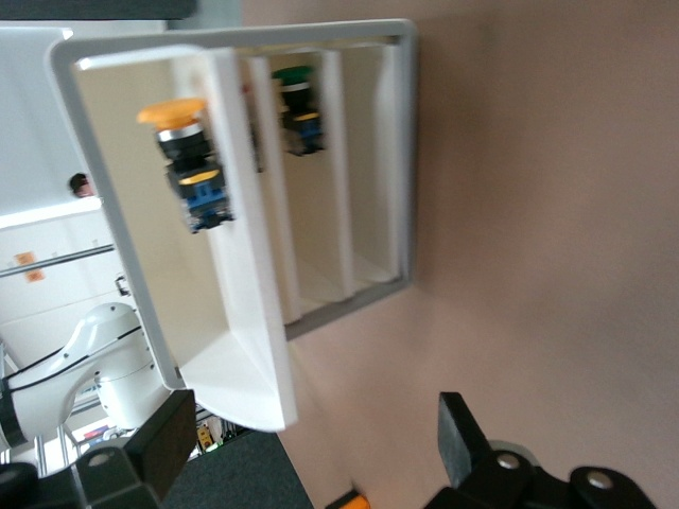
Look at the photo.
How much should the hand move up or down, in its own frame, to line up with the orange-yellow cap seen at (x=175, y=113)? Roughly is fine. up by 14 cm
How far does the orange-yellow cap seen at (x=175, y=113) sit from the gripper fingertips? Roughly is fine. 20 cm
